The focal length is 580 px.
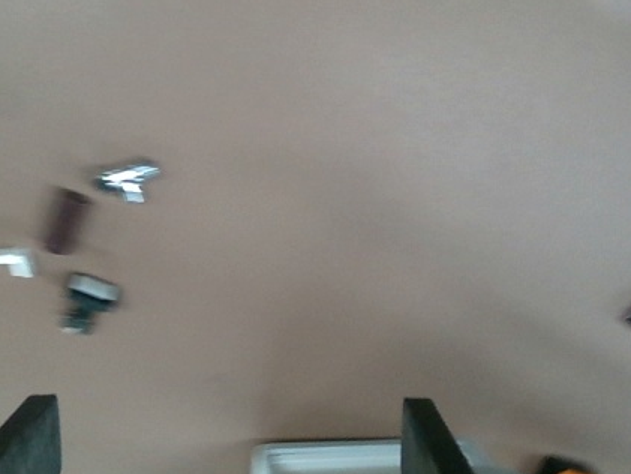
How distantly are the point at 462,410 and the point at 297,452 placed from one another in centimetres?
22.3

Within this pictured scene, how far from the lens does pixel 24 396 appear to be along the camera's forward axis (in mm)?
632

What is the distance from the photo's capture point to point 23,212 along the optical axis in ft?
1.842

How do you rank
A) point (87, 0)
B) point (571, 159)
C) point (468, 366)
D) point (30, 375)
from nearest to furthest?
point (87, 0)
point (30, 375)
point (571, 159)
point (468, 366)

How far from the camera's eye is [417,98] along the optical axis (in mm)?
615

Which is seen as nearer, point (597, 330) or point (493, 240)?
point (493, 240)

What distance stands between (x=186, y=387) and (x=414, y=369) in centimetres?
27.9

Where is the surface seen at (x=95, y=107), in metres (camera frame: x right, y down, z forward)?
(-0.214, -0.126, 0.542)

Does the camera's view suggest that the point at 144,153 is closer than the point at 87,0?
No

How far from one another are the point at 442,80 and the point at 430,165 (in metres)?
0.092

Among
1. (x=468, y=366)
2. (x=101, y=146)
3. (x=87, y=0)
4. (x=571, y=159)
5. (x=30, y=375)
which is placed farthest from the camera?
(x=468, y=366)

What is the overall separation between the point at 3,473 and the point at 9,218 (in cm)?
51.2

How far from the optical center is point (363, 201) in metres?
0.642

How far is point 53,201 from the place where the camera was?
564 millimetres

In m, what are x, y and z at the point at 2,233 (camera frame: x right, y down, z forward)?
(-0.318, -0.004, 0.564)

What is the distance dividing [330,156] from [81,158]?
0.254 m

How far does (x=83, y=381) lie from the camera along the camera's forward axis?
64.2 centimetres

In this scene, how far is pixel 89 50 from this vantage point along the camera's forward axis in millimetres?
523

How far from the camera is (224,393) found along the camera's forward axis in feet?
2.259

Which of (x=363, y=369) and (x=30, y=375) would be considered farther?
(x=363, y=369)

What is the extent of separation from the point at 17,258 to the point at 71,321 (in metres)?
0.088

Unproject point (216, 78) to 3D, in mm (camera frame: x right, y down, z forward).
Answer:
(-98, -156, 560)

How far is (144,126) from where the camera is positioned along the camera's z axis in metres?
0.560
